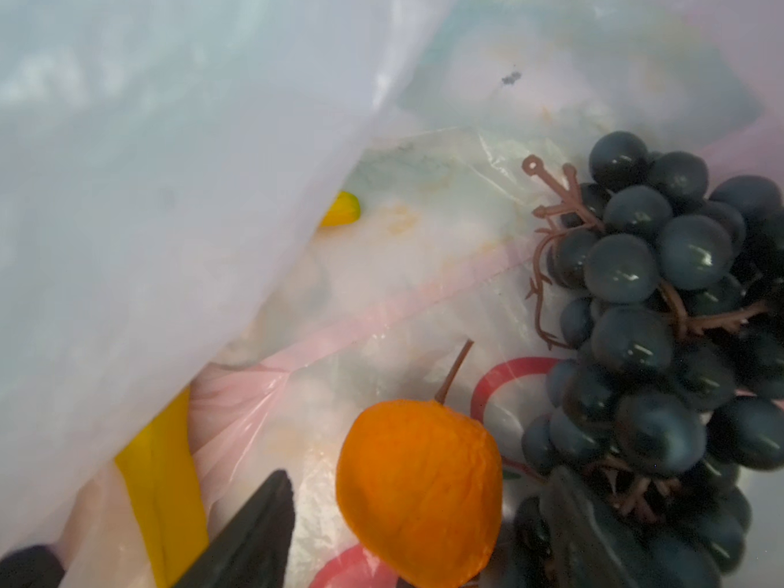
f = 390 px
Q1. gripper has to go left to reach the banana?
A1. yep

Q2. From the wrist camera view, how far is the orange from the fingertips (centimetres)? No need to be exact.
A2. 1cm

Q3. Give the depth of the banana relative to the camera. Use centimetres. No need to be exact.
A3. 13cm

